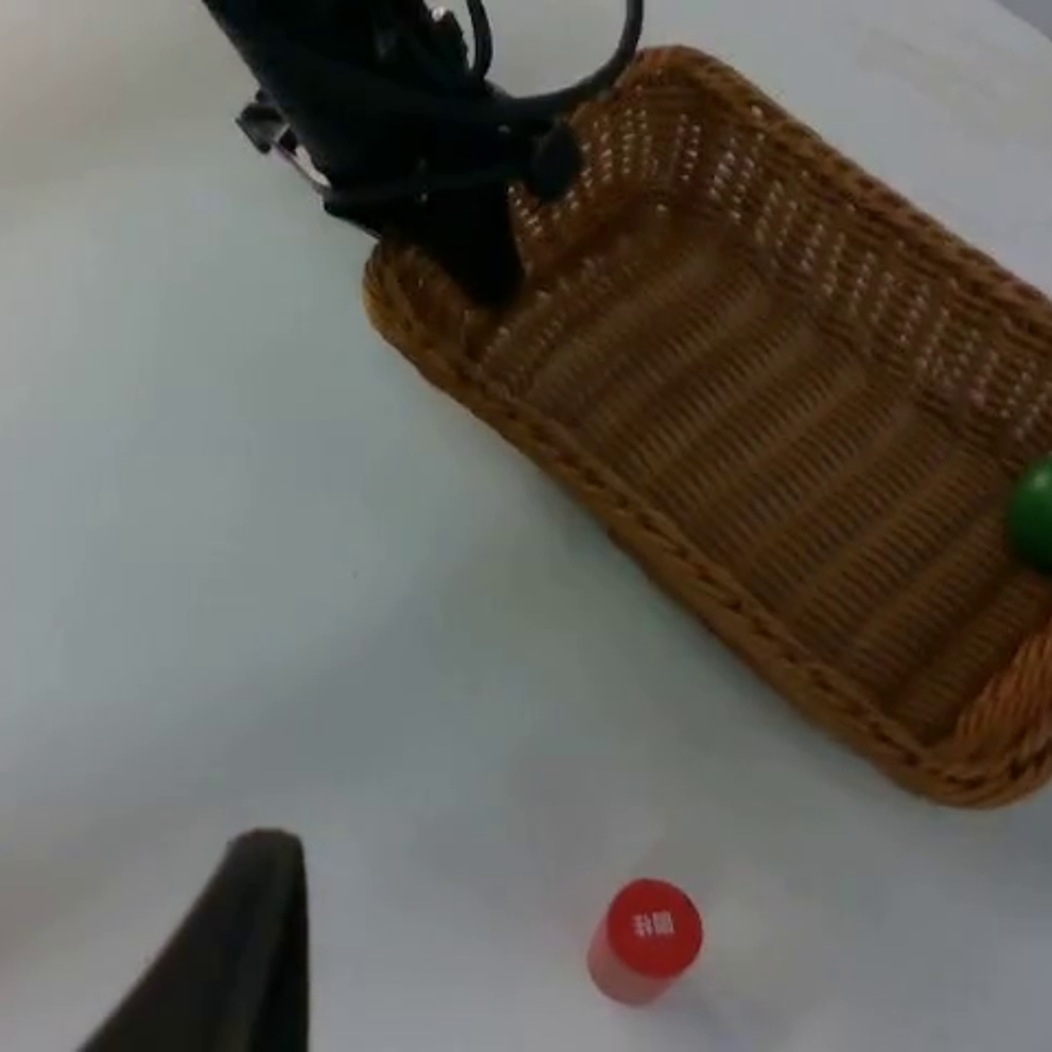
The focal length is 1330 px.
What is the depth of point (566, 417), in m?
0.548
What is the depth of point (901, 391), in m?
0.546
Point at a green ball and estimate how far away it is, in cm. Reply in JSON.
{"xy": [1039, 494], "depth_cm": 48.3}
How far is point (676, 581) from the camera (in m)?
0.478
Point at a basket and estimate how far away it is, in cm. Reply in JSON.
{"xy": [792, 389], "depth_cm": 54.9}
